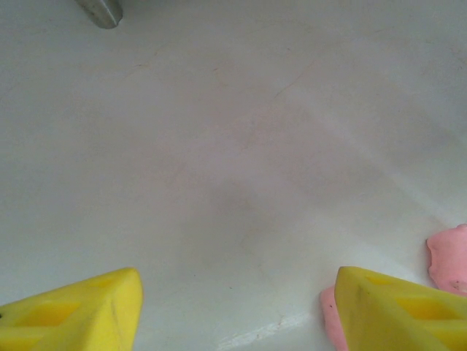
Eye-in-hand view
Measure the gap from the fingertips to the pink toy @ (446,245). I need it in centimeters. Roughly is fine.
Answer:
16 centimeters from the fingertips.
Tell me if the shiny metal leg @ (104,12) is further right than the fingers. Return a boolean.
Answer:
false
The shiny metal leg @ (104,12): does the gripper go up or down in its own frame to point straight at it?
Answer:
Go up.
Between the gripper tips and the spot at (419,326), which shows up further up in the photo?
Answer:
The gripper tips are further up in the photo.
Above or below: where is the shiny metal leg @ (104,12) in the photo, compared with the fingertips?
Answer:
The shiny metal leg @ (104,12) appears above the fingertips in the photo.
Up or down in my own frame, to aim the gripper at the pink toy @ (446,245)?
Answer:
You'd move down.
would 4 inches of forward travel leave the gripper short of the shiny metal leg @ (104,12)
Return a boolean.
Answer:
true
